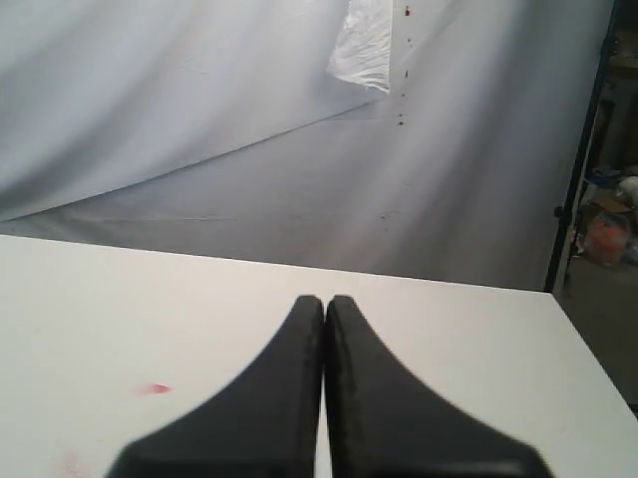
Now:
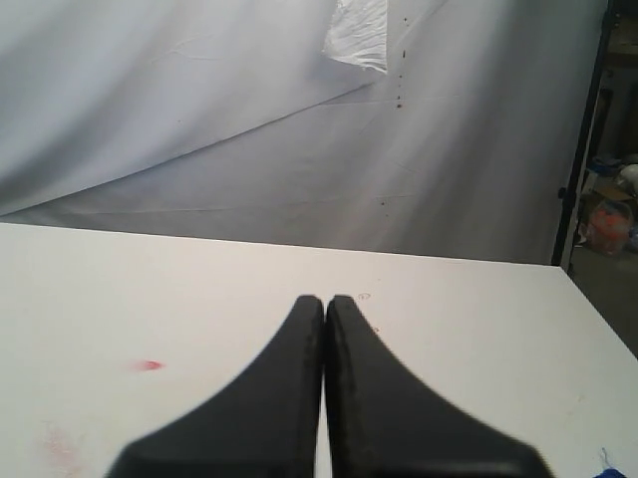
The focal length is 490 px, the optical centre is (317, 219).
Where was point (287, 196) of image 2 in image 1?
[289, 208]
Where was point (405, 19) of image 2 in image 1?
[408, 40]
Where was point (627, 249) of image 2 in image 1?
[625, 261]
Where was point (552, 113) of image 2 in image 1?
[550, 134]
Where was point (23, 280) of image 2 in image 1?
[34, 299]
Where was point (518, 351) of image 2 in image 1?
[508, 381]
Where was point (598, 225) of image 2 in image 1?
[596, 236]
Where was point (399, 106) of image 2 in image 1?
[400, 123]
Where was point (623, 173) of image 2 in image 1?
[622, 185]
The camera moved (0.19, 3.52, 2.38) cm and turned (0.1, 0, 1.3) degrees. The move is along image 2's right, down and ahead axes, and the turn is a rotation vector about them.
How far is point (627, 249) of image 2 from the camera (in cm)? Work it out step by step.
Same point in image 1: (625, 261)
Lens distortion: small
Without the rotation = (625, 261) rotated by (-0.1, 0, -1.3) degrees = (626, 255)
Parallax in y = 255 − 249 = 6 px, too small to triangulate
Estimated depth ≈ 253.2 cm
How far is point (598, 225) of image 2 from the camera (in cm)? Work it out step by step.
Same point in image 1: (596, 236)
Lens distortion: small
Without the rotation = (596, 236) rotated by (-0.1, 0, -1.3) degrees = (596, 231)
Parallax in y = 231 − 225 = 6 px, too small to triangulate
Estimated depth ≈ 250.9 cm
